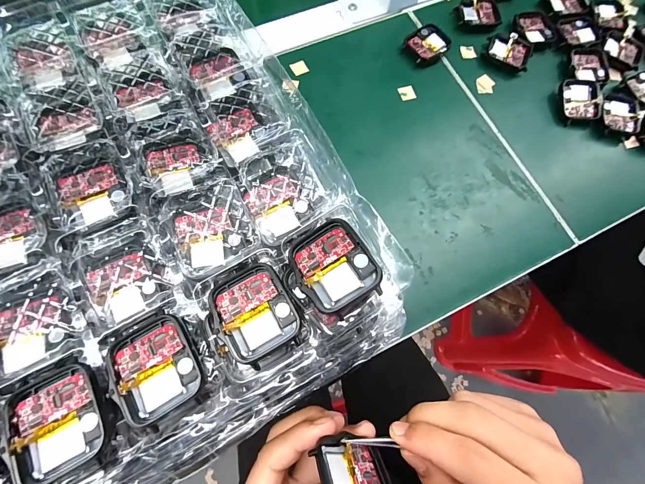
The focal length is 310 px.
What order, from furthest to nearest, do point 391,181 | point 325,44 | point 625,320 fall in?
point 625,320
point 325,44
point 391,181

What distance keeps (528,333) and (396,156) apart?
599mm

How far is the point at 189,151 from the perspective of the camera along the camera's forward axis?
19.1cm

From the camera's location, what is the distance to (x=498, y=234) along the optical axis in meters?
0.276

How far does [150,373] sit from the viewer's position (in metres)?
0.142

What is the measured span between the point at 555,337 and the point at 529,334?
0.210 ft

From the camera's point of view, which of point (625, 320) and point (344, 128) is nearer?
point (344, 128)

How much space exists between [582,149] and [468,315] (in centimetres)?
63.9

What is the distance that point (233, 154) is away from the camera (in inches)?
7.52

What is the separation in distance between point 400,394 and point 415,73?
1.461ft

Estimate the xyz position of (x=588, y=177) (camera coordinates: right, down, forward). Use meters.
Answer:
(0.252, -0.061, 0.301)

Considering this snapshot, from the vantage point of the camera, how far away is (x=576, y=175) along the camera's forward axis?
30.0 centimetres

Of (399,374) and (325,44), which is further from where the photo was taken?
(399,374)

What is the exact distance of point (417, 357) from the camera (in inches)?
20.26

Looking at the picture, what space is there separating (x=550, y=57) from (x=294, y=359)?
408mm

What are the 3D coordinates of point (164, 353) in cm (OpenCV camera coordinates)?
(-7.8, 5.5, 14.6)

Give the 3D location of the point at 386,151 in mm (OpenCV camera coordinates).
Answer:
(60, -86, 295)

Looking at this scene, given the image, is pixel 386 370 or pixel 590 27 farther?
pixel 386 370

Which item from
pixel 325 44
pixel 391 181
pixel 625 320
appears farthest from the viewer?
pixel 625 320

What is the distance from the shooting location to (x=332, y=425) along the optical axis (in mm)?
179

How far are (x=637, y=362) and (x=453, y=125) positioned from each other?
1.677 feet

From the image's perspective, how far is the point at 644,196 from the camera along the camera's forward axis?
0.302m

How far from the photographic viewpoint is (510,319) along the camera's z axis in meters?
1.001
